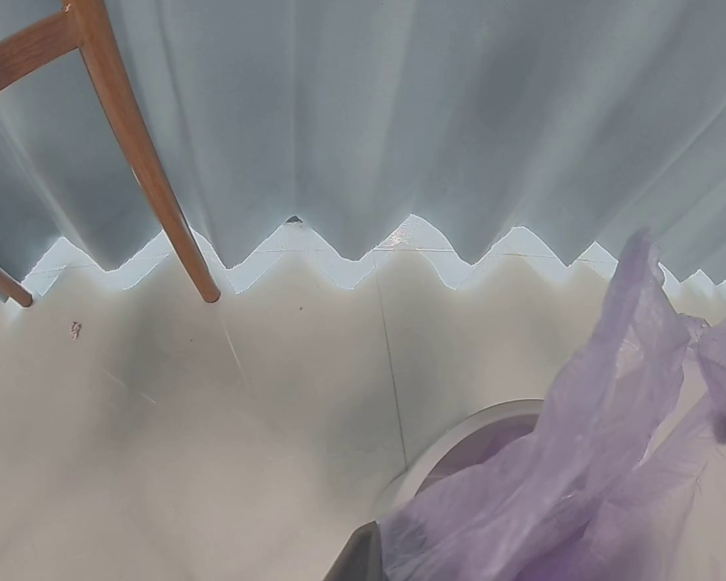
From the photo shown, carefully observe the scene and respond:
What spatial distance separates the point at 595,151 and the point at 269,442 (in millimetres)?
659

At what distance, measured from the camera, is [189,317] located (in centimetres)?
51.6

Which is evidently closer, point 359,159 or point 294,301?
point 359,159

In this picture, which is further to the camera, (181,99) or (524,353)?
(524,353)

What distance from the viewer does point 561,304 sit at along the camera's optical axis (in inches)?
24.18

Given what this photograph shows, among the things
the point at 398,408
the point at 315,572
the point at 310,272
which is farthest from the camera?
the point at 310,272

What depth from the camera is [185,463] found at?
38.7 cm

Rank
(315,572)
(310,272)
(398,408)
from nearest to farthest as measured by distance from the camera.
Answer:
(315,572) < (398,408) < (310,272)

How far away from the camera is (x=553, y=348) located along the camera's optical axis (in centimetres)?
55.2

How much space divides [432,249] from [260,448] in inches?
18.18

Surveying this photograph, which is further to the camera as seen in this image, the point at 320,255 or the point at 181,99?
the point at 320,255

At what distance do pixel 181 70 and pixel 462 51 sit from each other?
30.9 cm

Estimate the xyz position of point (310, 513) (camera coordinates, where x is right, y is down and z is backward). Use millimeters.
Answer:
(-69, 275, -368)

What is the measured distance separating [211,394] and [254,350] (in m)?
0.090

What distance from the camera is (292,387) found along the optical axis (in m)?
0.468

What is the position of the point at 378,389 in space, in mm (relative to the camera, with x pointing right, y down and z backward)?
(22, 143, -480)

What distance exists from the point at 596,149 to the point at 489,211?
21.5 centimetres

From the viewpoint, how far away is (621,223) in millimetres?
596

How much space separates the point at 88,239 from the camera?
46.6 cm

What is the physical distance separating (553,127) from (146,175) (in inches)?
18.32

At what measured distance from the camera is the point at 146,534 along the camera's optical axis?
324 mm

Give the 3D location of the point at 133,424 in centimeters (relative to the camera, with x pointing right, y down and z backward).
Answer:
(-32.6, 17.6, -40.5)

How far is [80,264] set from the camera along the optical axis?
0.552 meters
